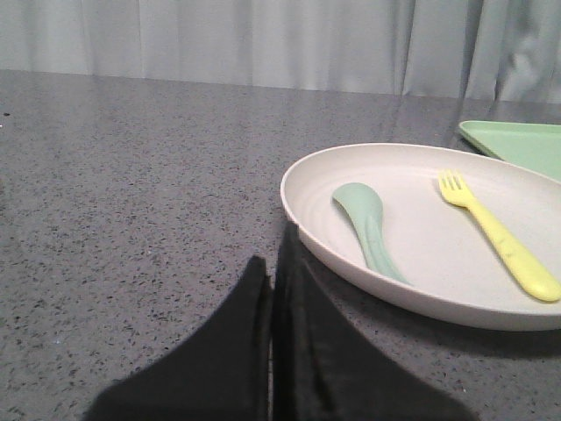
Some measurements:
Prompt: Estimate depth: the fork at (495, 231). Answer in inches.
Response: 11.7

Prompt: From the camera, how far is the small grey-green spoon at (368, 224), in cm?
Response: 29.2

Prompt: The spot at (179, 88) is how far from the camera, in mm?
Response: 694

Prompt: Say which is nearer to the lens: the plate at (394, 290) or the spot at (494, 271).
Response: plate at (394, 290)

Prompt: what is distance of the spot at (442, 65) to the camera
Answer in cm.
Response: 73.1

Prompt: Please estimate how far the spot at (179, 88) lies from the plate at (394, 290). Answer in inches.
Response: 22.5

